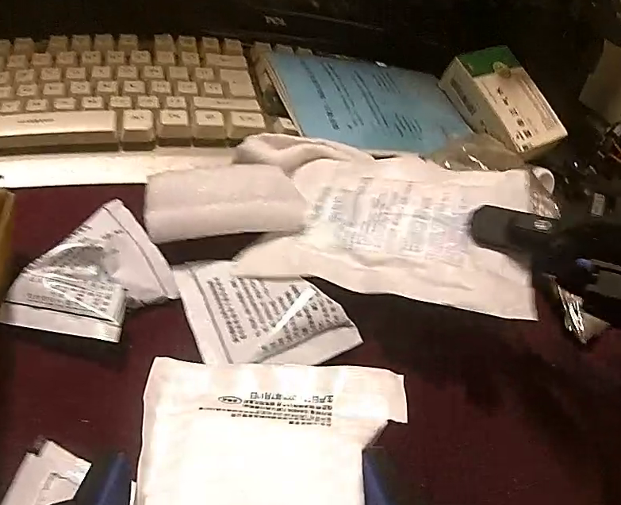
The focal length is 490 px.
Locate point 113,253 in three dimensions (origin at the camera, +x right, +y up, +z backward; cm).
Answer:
(-8.8, 0.1, -20.8)

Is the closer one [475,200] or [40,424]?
[40,424]

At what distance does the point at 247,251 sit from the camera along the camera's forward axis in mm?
246

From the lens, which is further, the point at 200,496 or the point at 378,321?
the point at 378,321

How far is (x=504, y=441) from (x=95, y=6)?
0.40m

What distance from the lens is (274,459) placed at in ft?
0.36

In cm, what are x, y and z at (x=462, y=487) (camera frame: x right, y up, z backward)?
(6.9, -9.7, -18.6)

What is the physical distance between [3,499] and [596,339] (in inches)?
13.81

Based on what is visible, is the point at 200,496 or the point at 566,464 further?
the point at 566,464

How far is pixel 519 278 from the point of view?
21.5 centimetres

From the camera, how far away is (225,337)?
0.21 m

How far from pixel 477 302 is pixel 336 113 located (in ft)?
0.63

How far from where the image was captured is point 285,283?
0.739 ft

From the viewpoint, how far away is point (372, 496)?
0.10 meters

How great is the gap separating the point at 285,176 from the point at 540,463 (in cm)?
20.2

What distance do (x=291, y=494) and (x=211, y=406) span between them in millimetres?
33

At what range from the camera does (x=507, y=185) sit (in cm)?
23.1

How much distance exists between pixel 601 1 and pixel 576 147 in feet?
0.51

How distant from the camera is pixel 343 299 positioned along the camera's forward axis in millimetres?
251

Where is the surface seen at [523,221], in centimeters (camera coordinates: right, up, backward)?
(9.8, 1.7, -20.8)

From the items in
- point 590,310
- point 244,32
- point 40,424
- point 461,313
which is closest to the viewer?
point 40,424

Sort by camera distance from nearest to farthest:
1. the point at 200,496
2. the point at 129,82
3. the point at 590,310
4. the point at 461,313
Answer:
the point at 200,496
the point at 590,310
the point at 461,313
the point at 129,82

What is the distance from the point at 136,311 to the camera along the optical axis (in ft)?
0.70
